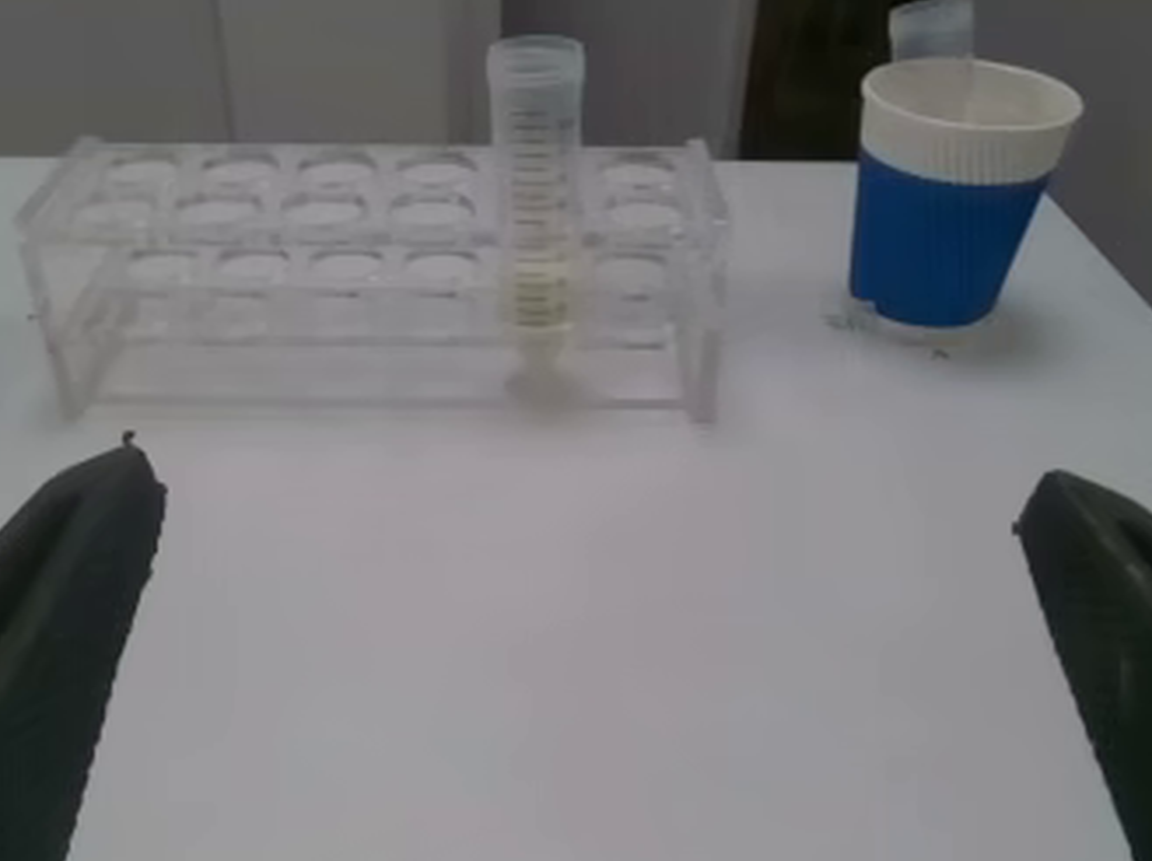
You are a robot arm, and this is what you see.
**Question:** Which sideways nudge to the tall graduated tube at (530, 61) is the risky one with the blue-and-white paper cup nearby, right or left from the camera's view?
a. right b. left
**Answer:** a. right

**Question:** Trading the positions of the tall graduated tube and the blue-and-white paper cup, which of them, the tall graduated tube or the blue-and-white paper cup, moves to the right?
a. the tall graduated tube b. the blue-and-white paper cup
**Answer:** a. the tall graduated tube

